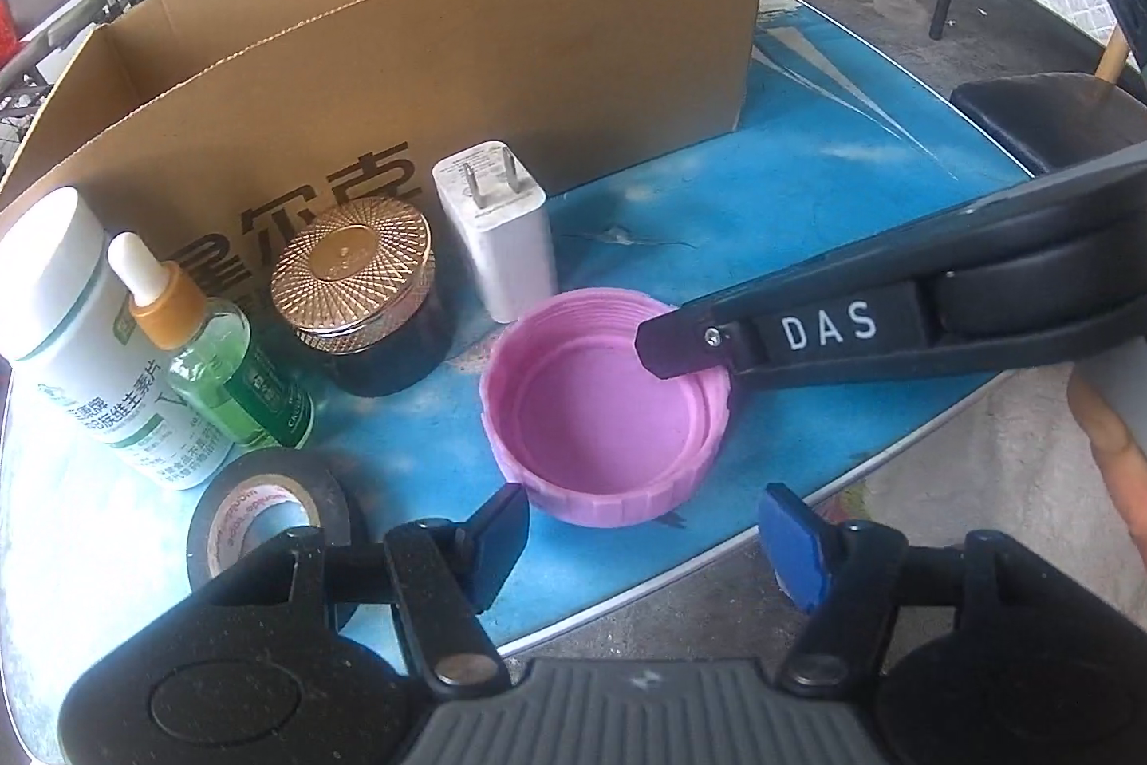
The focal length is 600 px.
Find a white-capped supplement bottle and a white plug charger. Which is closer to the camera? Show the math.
White-capped supplement bottle: pixel (139, 416), depth: about 13.7 cm
White plug charger: pixel (494, 203), depth: about 18.0 cm
Comparison: 13.7 < 18.0
Closer to the camera: white-capped supplement bottle
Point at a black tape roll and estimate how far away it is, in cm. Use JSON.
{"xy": [281, 483], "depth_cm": 16.2}
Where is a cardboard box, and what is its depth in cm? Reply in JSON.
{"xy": [569, 12], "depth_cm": 18.1}
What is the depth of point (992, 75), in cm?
126.5
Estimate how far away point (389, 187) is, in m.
0.197
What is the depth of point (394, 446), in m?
0.186
